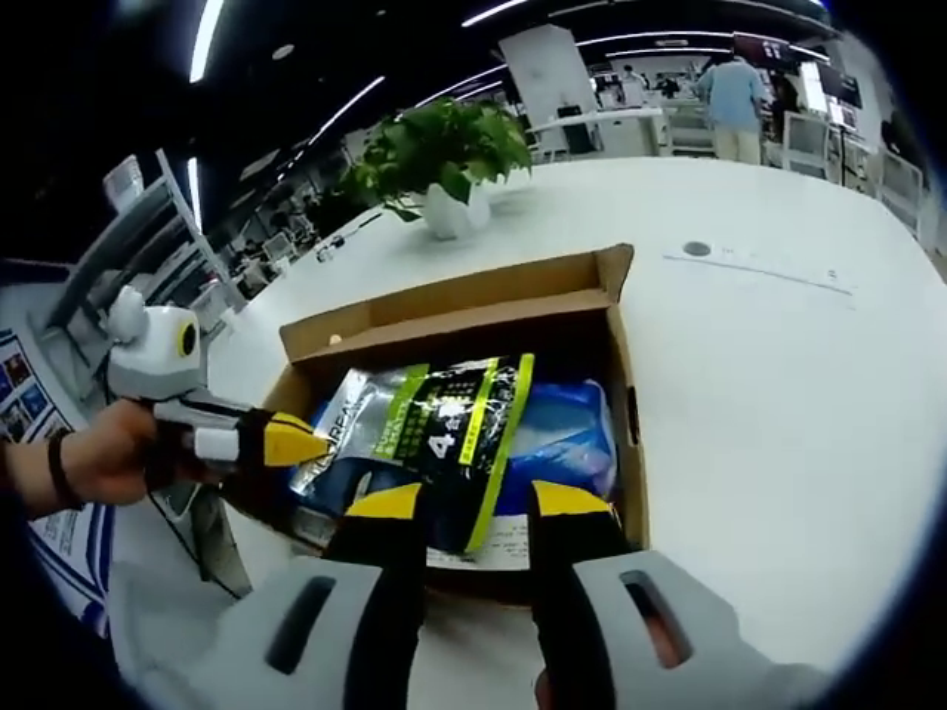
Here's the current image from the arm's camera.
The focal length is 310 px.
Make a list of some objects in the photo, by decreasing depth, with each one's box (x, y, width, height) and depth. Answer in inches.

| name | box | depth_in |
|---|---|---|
| white office chair | [530, 132, 38, 32] | 137.9 |
| green potted plant | [343, 99, 188, 139] | 17.9 |
| cardboard box | [223, 244, 425, 355] | 7.1 |
| black green snack pouch | [290, 354, 244, 199] | 6.6 |
| blue plastic package | [496, 380, 121, 135] | 6.0 |

